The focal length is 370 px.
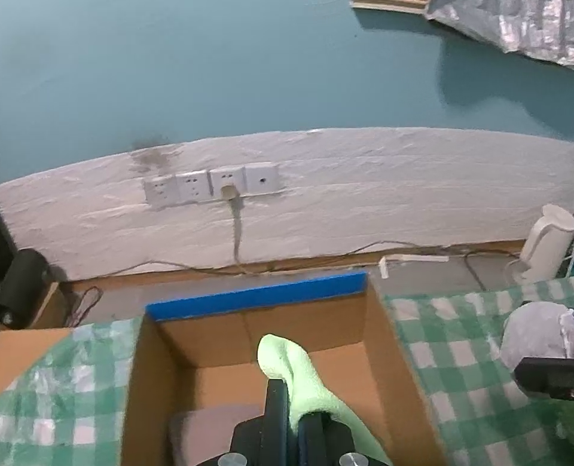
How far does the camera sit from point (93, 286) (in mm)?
1035

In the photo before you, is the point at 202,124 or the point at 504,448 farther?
the point at 202,124

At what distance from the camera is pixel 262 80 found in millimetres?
758

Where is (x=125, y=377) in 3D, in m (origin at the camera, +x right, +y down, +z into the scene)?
(-0.197, 0.169, 0.388)

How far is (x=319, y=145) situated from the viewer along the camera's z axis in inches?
33.92

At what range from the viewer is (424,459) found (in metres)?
0.221

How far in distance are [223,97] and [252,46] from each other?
13.3cm

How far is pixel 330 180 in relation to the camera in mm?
920

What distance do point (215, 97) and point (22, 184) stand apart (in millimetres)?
585

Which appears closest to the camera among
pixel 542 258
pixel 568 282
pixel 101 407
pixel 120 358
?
pixel 101 407

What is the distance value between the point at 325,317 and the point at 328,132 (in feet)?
1.891

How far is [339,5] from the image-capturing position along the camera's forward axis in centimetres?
66.4

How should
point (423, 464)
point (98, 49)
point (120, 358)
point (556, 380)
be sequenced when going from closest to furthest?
point (556, 380), point (423, 464), point (120, 358), point (98, 49)

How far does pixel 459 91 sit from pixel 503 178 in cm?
31.4

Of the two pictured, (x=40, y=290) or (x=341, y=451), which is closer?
(x=341, y=451)

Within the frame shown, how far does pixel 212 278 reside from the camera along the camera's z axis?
3.459 ft

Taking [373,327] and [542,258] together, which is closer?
[373,327]

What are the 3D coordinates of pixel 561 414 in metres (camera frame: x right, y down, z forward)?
(0.297, 0.178, 0.273)

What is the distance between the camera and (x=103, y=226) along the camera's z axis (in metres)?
0.933

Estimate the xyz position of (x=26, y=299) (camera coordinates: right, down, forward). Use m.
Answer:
(-0.704, 0.149, 0.799)

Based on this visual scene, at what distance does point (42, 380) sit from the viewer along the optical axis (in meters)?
0.362

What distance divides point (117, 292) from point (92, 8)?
2.629ft

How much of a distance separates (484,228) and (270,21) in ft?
2.798
